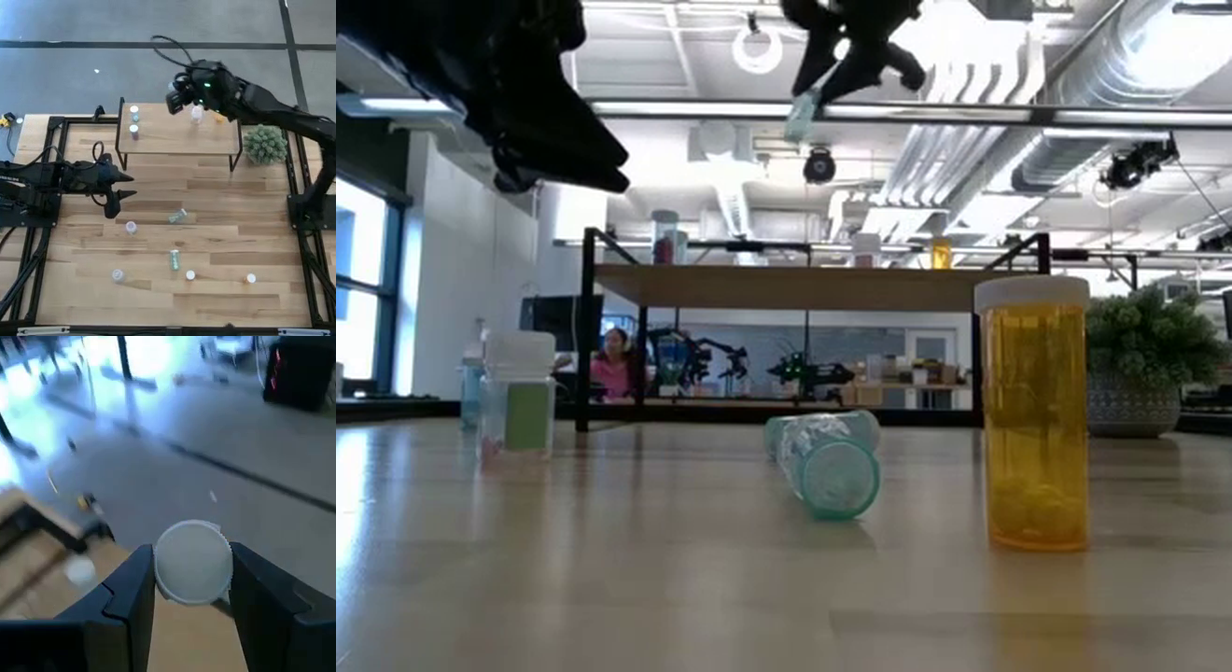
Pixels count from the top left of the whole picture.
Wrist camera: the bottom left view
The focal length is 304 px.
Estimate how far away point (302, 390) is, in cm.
234.2
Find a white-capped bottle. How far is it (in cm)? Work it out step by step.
Position in the image: (192, 563)
Edges: (191, 520), (196, 604)
Apparent size = √((196 − 191)² + (604 − 520)²) = 84 px
Physical size ≈ 2.5 cm
Depth = focal length × physical size ÷ apparent size = 304 × 2.5 ÷ 84 = 9.0 cm
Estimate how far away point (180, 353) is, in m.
3.348
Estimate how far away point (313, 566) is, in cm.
140.5
